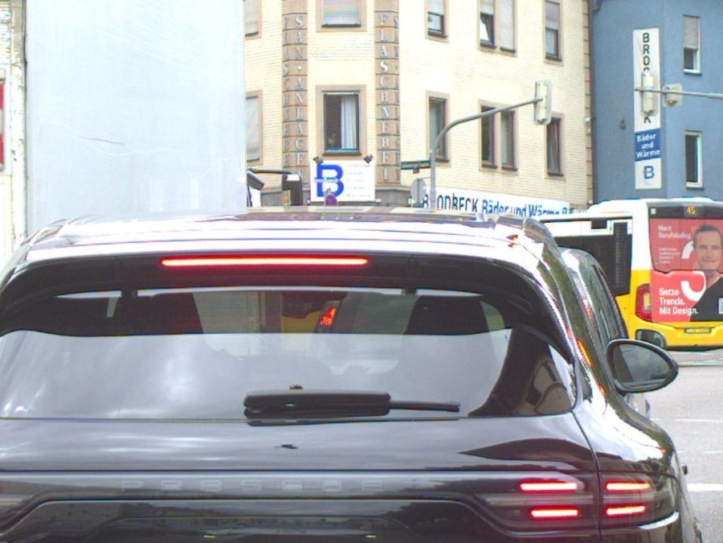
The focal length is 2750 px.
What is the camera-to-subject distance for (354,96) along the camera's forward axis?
244 feet

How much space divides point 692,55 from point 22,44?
216 ft

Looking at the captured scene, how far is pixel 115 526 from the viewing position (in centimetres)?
555

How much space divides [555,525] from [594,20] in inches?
2877

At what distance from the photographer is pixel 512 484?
220 inches

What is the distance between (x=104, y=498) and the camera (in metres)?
5.57

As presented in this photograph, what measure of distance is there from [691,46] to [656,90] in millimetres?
1592

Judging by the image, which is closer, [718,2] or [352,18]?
[352,18]

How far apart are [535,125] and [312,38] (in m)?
8.49

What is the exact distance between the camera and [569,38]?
251 feet

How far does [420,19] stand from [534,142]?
22.8ft

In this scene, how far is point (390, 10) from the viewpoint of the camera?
2724 inches

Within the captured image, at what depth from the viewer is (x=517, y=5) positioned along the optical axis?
74.0m

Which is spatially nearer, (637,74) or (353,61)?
(353,61)

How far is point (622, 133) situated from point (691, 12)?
392 cm

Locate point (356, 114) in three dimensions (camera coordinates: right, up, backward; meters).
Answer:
(-0.15, 4.19, -74.39)

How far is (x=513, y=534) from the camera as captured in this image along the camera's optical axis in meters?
5.56

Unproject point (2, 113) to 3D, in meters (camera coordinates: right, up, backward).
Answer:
(-1.71, 0.75, -13.13)

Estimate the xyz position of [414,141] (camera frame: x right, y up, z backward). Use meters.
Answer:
(1.35, 3.22, -69.12)

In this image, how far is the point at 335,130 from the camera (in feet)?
226
